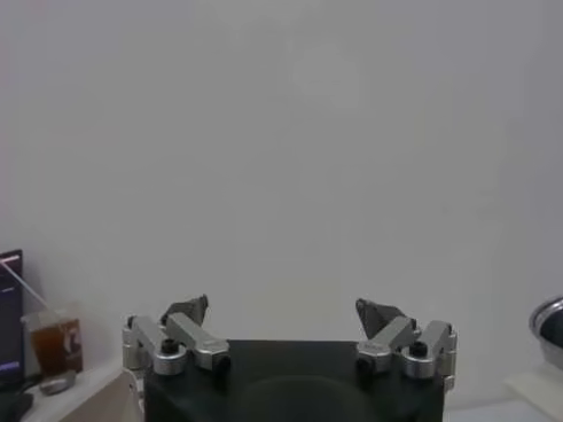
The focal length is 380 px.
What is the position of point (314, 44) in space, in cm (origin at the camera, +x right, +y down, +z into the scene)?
(5.8, -29.7, 67.4)

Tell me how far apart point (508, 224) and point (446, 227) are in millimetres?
101

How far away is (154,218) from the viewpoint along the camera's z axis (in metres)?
0.700

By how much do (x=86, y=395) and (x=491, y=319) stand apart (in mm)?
662

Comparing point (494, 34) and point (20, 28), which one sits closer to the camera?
point (494, 34)

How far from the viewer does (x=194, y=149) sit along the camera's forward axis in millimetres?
693

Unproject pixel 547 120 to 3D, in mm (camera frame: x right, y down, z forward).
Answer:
(443, -150, 639)

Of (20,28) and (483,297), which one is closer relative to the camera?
(483,297)

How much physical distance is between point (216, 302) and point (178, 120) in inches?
13.46

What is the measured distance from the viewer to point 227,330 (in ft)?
2.253

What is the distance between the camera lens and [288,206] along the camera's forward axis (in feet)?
2.220

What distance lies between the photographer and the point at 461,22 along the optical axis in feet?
2.144

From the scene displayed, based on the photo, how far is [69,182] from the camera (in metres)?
0.716

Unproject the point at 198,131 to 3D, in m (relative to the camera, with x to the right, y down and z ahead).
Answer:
(-0.153, -0.147, 0.692)

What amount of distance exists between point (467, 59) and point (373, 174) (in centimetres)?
25.3

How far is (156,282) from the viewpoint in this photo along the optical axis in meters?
0.699

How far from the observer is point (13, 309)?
27.20 inches

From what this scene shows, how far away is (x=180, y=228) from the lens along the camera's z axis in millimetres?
695

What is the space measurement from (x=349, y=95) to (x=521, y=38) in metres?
0.299

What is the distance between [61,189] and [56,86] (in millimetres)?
201
